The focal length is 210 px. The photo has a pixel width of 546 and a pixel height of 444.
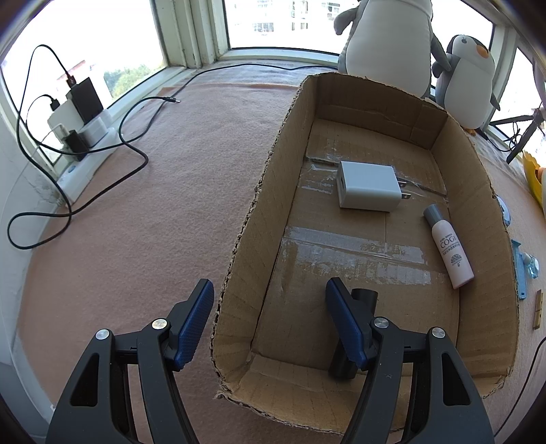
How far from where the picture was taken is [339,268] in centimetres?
13.0

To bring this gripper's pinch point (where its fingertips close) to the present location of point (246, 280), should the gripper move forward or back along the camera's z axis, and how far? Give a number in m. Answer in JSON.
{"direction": "back", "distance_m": 0.041}

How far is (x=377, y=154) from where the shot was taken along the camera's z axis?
182 mm

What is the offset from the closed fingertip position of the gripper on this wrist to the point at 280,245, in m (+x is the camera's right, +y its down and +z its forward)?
(0.008, -0.023, 0.010)

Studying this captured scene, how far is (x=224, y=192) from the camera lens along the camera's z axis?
6.79 inches

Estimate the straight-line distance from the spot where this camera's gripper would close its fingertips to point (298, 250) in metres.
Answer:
0.029

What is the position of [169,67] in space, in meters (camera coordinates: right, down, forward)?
(-0.240, -0.388, 0.354)

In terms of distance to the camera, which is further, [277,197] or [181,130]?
[181,130]

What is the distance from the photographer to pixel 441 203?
0.497ft

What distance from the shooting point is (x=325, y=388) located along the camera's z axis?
0.090m

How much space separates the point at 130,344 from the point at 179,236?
0.102 meters

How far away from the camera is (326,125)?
20.6 cm

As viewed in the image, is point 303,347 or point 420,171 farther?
point 420,171

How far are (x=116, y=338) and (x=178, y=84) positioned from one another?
0.447m

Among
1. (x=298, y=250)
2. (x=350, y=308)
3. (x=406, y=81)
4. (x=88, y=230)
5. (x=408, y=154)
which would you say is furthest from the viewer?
(x=406, y=81)

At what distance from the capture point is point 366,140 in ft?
0.637

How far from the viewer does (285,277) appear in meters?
0.129

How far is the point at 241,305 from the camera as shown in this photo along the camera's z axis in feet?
0.284

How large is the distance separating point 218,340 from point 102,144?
0.295 metres

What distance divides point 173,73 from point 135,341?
0.512m

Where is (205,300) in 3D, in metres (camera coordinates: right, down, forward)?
(-0.033, 0.038, 0.102)

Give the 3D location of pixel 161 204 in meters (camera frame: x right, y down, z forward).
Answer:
(-0.097, -0.021, 0.171)

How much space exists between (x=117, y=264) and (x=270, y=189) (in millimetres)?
144

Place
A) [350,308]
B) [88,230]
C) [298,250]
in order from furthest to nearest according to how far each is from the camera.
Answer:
[88,230] → [298,250] → [350,308]

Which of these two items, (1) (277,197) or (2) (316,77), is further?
(2) (316,77)

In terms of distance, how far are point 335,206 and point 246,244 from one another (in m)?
0.095

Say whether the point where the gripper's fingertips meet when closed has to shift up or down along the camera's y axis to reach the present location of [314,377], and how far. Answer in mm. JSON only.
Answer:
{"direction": "down", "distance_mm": 52}
